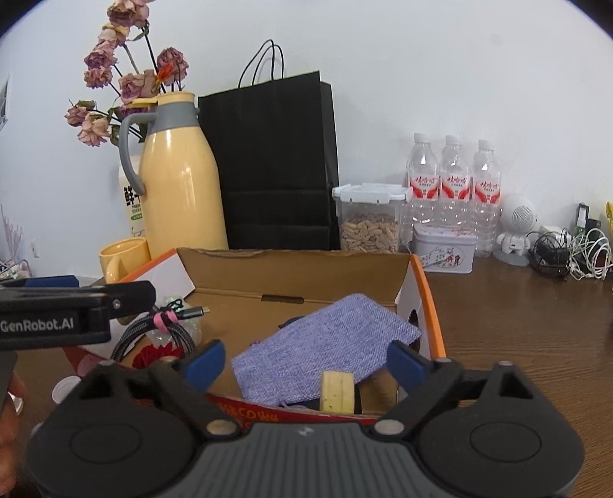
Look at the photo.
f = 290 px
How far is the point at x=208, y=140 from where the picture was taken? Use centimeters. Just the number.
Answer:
47.5
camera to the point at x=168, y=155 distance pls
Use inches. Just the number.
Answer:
13.9
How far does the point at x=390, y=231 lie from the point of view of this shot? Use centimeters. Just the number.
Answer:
42.3
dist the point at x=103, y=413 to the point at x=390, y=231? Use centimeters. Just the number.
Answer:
42.6
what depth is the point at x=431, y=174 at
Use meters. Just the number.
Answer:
0.452
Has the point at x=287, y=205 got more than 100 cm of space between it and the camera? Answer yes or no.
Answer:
No
